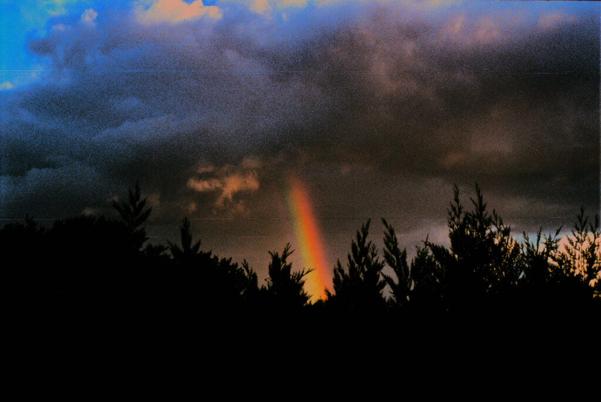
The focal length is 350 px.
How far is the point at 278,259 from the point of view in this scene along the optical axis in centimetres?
705

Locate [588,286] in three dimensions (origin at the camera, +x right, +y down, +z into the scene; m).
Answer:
(7.89, 2.35, 9.52)

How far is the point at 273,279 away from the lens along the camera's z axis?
22.0 ft

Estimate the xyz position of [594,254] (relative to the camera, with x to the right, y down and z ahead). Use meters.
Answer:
(9.82, 1.78, 11.59)

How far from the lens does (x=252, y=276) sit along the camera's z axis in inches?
284

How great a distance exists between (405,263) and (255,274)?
309 centimetres

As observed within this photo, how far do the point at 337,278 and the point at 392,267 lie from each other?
1.13m

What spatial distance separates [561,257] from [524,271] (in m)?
4.34

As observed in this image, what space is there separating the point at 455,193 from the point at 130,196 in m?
8.46

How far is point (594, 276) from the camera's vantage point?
37.0 feet

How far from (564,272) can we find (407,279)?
7.27 meters

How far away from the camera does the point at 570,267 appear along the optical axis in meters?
11.8

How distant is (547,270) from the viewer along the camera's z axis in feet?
27.7

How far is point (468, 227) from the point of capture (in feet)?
31.6

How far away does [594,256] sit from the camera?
454 inches

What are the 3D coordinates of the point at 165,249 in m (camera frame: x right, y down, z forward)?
(-1.98, 0.70, 5.08)

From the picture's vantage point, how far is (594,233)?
12.1 metres
